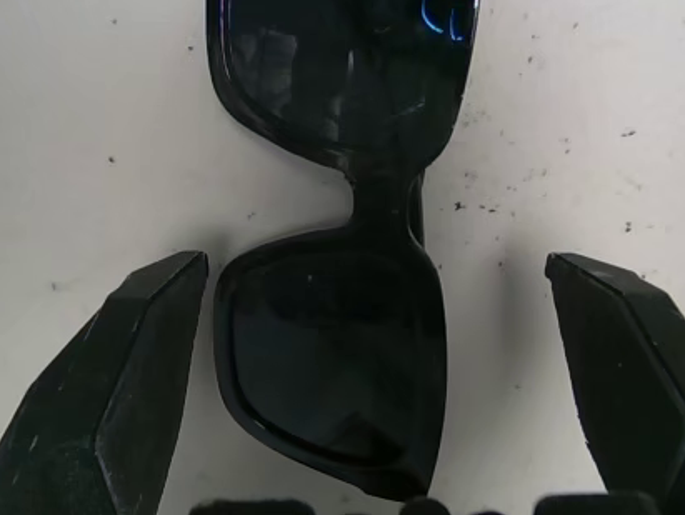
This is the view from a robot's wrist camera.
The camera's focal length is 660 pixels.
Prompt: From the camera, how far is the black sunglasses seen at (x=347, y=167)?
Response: roughly 132 mm

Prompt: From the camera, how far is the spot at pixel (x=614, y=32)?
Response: roughly 144 mm

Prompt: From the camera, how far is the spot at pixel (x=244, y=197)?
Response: roughly 143 mm

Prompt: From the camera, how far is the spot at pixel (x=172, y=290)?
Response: roughly 107 mm

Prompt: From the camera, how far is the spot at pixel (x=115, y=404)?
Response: roughly 81 mm

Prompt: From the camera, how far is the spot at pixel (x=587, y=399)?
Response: roughly 112 mm

